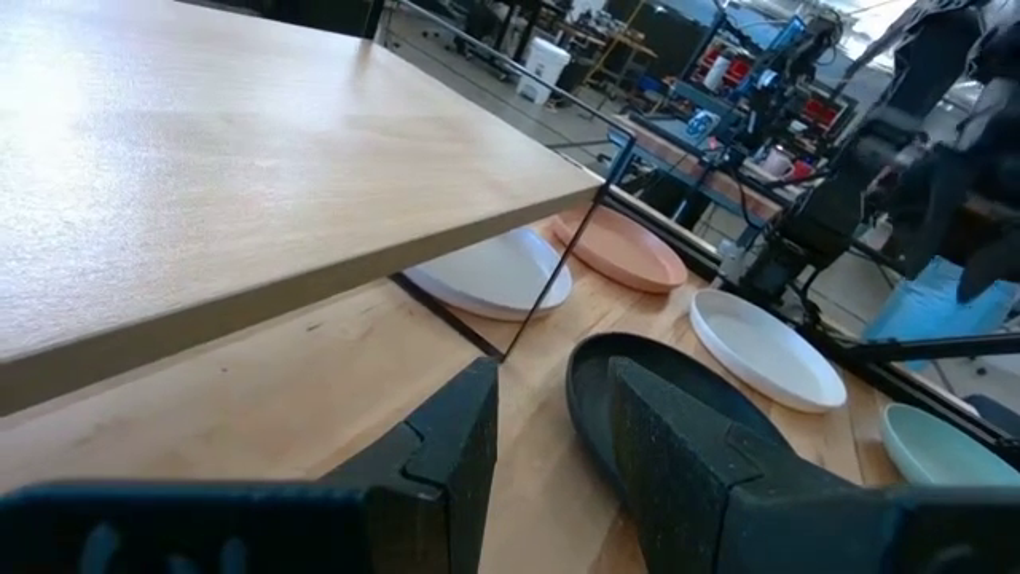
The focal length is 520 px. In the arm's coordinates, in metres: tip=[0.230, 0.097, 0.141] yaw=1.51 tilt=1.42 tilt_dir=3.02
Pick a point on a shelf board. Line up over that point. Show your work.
Shelf board: at (239, 160)
Where the gripper would land: (542, 412)
Gap right in the image: about -0.094 m
Gap up in the image: about 0.060 m
Image right, in the arm's axes = (cos(yaw), sin(yaw)) = (cos(1.51), sin(1.51)) = (0.061, 0.998)
Image up, in the arm's axes = (-sin(yaw), cos(yaw)) = (-0.998, 0.061)
Move = gap right * image right + gap up * image up = -0.094 * (0.061, 0.998) + 0.060 * (-0.998, 0.061) = (-0.066, -0.090) m
Target = tip + move = (0.230, 0.097) + (-0.066, -0.090) = (0.164, 0.007) m
Distance to move = sqrt((-0.066)^2 + (-0.090)^2) = 0.112 m
Lined up before the move (within 0.02 m)? 0.112 >= 0.02, so no
